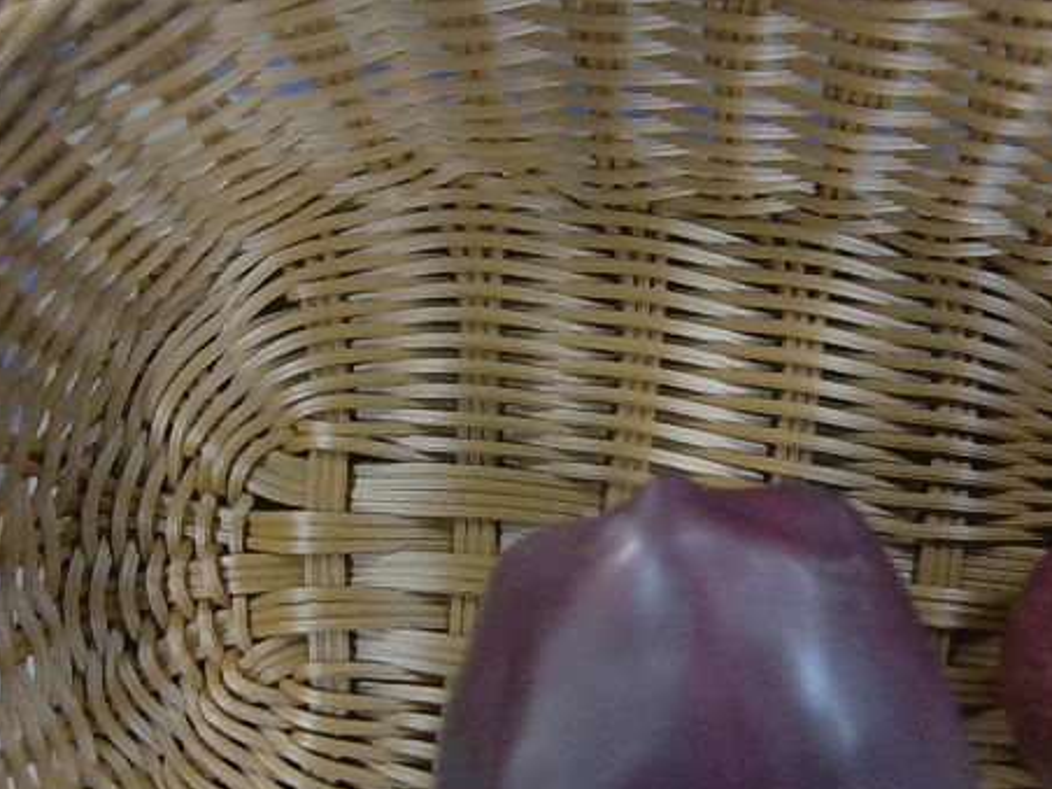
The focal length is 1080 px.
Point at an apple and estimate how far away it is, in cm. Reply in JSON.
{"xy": [706, 783], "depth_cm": 13.8}
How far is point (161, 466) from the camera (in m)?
0.225
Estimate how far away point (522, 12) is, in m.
0.195
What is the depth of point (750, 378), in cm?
22.5
